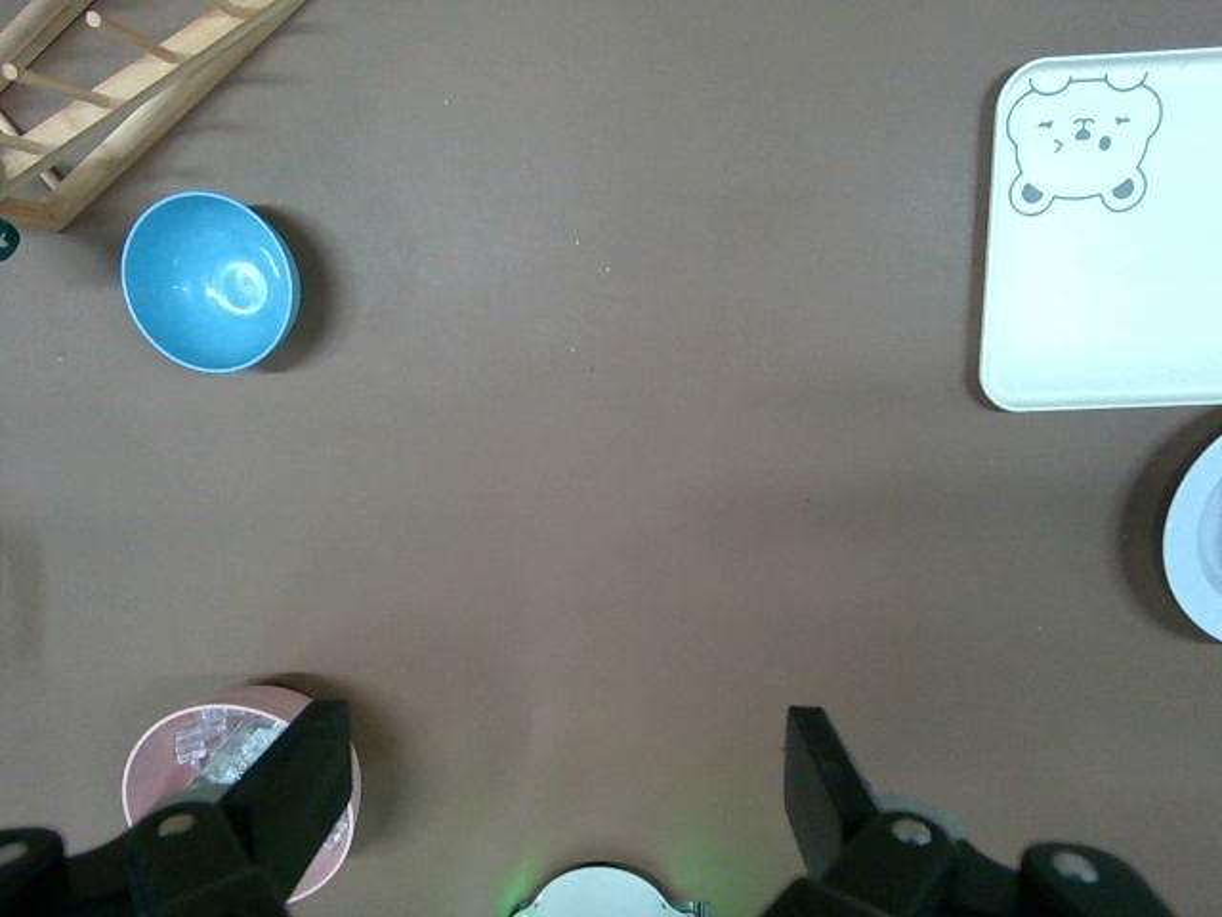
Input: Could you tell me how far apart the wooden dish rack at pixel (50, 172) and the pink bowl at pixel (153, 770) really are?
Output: 51.4 centimetres.
